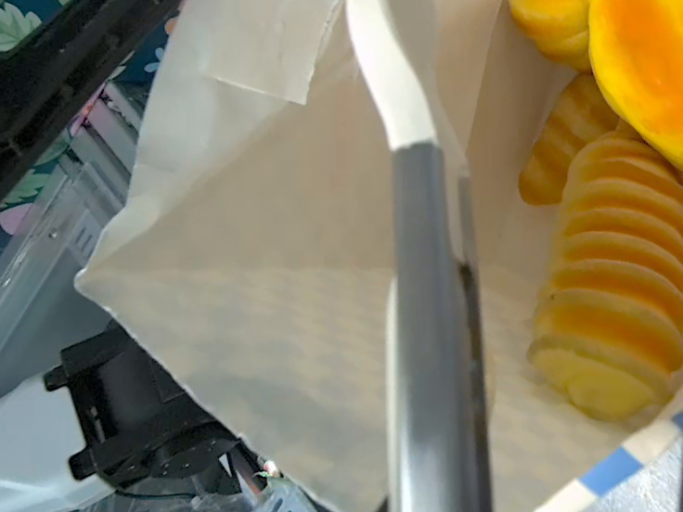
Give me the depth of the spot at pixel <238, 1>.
approximately 21.7 centimetres
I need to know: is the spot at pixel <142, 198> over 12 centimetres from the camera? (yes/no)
yes
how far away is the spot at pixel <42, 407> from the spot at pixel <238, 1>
approximately 26.6 centimetres
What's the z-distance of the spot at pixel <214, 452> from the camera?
approximately 44.9 centimetres
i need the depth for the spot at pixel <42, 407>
approximately 41.3 centimetres
